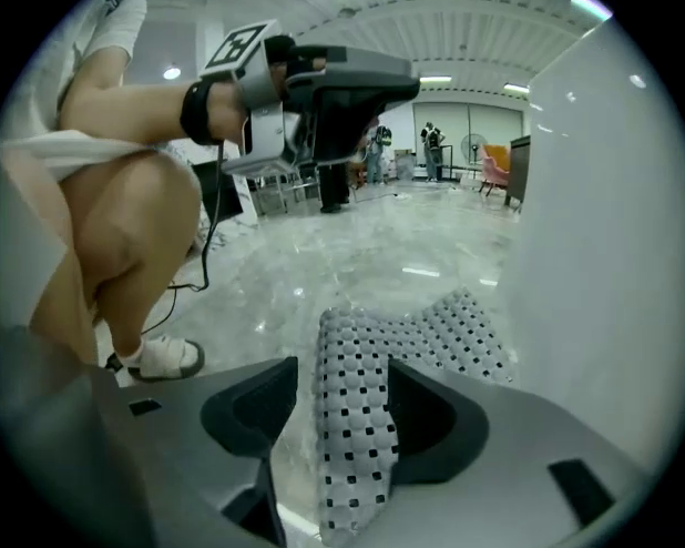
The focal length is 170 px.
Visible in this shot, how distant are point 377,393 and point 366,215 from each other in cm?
116.5

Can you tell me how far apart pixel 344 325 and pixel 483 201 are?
2.302 metres

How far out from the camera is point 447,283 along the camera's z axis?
463 millimetres

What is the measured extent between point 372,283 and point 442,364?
29.9cm

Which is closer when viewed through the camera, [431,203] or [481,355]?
[481,355]

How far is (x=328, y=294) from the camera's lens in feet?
1.581

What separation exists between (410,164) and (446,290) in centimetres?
538.4

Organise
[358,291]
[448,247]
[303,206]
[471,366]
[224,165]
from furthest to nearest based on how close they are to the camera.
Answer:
1. [303,206]
2. [448,247]
3. [358,291]
4. [471,366]
5. [224,165]

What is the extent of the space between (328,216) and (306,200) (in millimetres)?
1294

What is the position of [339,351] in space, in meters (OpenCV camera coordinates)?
(-0.005, 0.131, 0.268)

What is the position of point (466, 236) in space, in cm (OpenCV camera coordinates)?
(63.7, -19.2, 73.6)

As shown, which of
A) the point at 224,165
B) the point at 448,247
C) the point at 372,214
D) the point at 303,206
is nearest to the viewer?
the point at 224,165

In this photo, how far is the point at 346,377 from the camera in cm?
23.0

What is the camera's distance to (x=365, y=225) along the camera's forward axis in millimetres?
984

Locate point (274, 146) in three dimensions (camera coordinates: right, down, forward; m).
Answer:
(-0.056, -0.104, 0.111)

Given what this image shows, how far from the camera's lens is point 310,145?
0.477ft

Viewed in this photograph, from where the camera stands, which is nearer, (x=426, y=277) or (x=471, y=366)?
(x=471, y=366)

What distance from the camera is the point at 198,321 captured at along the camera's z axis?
42.6 centimetres

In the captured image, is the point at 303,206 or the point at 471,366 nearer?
the point at 471,366

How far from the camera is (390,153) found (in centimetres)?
440.7

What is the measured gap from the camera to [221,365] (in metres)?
0.302

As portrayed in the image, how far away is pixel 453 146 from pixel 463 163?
59.2 cm

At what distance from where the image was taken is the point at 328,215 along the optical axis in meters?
1.301
